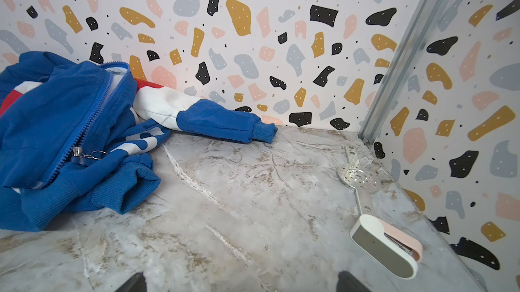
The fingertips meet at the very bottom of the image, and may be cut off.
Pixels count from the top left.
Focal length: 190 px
move to the jacket at column 44, row 125 in tool frame (inches): left 9.3, up 1.1 and forward 6.9
